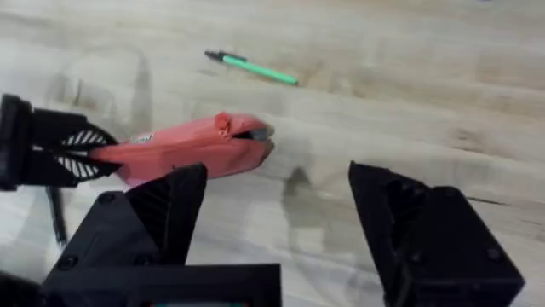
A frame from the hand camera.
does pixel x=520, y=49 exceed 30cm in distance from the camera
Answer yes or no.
Yes.
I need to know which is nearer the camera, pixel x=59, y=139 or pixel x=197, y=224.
pixel x=59, y=139
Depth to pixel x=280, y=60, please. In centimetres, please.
45.2
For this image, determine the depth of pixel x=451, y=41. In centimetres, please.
41.3
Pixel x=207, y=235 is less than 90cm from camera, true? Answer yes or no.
Yes.
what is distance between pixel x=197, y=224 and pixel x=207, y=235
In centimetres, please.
2.1
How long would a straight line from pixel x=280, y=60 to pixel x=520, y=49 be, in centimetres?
31.0
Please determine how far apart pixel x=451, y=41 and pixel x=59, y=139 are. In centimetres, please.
50.3
